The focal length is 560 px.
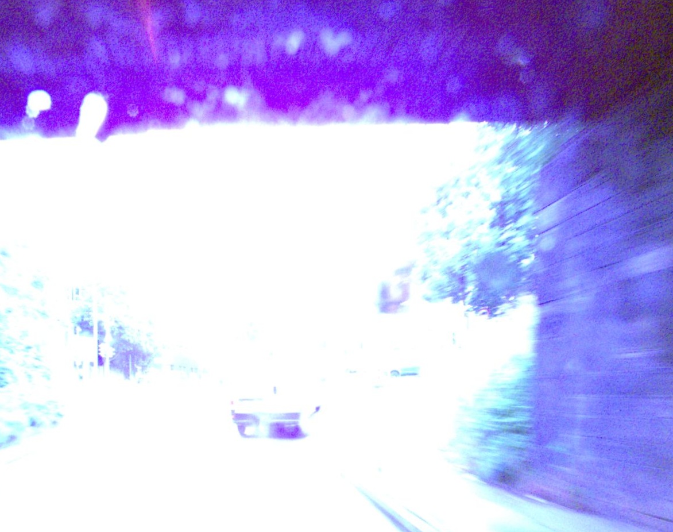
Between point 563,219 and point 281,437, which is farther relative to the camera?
point 281,437

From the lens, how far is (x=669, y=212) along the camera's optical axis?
574 cm

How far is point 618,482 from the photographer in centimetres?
574

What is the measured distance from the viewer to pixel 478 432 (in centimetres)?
863

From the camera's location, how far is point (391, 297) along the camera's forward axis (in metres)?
9.12

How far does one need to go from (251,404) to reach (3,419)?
5760mm

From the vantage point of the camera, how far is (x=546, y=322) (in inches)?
292

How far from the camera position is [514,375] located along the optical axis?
8.89 metres

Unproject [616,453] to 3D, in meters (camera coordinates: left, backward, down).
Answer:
(-2.63, -5.84, 1.85)

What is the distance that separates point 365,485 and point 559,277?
3378 millimetres

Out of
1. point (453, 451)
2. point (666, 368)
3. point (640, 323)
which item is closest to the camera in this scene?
point (666, 368)

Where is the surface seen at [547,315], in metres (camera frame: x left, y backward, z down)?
(-2.41, -7.37, 0.67)

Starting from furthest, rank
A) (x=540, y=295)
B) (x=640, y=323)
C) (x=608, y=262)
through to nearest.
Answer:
(x=540, y=295), (x=608, y=262), (x=640, y=323)

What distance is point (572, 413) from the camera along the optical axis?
260 inches

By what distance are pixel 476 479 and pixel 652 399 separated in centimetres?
284

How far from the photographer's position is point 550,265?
749 centimetres

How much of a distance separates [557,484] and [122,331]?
208ft

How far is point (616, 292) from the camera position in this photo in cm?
624

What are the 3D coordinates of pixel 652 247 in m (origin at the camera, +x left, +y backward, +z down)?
(-2.73, -5.88, -0.06)

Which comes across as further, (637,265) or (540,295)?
(540,295)

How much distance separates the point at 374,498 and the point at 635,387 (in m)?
2.94

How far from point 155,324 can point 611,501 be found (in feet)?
219

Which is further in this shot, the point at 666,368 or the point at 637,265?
the point at 637,265
